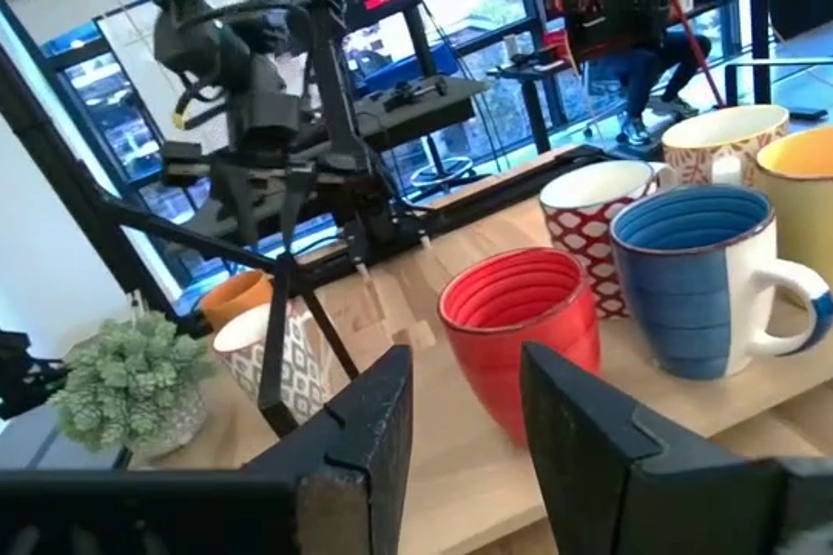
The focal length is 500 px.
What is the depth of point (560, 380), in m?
0.085
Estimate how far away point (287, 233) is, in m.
0.482
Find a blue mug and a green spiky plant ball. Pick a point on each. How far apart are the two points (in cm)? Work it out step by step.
Blue mug: at (704, 272), depth ≈ 26.2 cm
Green spiky plant ball: at (141, 367), depth ≈ 47.4 cm
Gap across the image ≈ 42.3 cm
Depth gap = 47.4 − 26.2 = 21.2 cm
Total distance = √(gap across the image² + depth gap²) = √(42.3² + 21.2²) = 47.3 cm
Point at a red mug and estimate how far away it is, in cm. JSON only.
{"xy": [519, 299], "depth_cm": 32.9}
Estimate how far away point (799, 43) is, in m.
3.730
